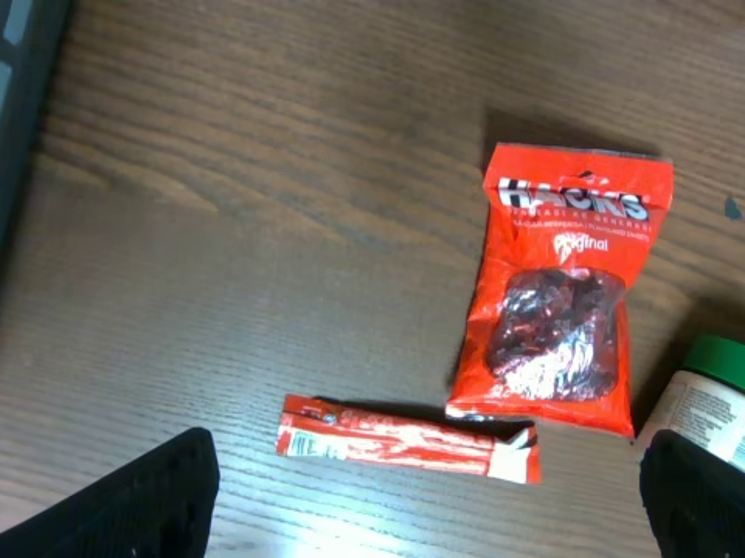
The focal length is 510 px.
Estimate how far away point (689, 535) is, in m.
0.081
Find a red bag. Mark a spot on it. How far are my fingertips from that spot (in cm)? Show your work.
Where the fingertips would meet: pixel (421, 457), depth: about 9.5 cm
Red bag: pixel (579, 200), depth: about 27.8 cm
Ahead = object depth - fingertip depth = 27.8 - 9.5 = 18.3 cm
Right of the fingertips: about 8.5 cm
Down from the fingertips: about -7.7 cm
Total distance = sqrt(ahead^2 + right^2 + down^2) = sqrt(18.3^2 + 8.5^2 + (-7.7)^2) = 21.6 cm
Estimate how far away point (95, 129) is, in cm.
27.2
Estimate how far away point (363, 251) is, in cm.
29.4
